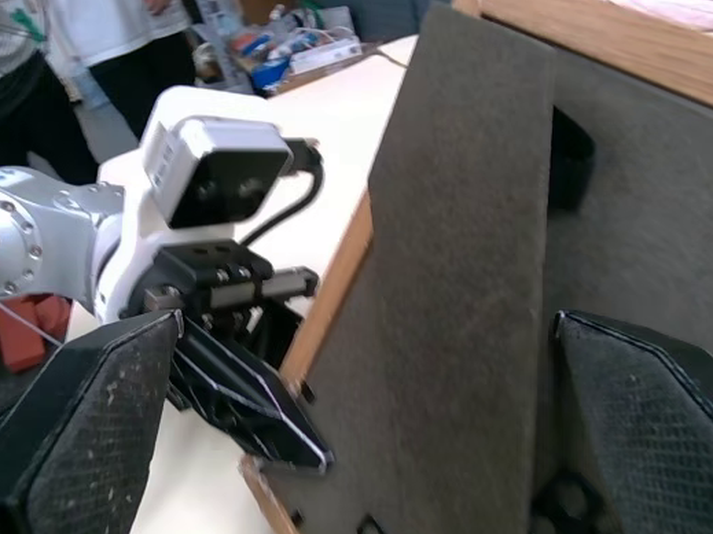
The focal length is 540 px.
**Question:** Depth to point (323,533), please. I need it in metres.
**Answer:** Approximately 0.165 m.

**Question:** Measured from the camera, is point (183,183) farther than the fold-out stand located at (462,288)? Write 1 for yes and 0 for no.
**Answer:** 1

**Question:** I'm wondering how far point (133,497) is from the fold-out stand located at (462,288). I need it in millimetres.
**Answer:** About 70 mm, straight-line.

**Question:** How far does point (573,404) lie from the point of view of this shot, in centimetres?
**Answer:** Looks like 10.1 cm.

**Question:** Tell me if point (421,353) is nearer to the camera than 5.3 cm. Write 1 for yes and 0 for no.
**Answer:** 0

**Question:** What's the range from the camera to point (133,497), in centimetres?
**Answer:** It's 7.7 cm away.

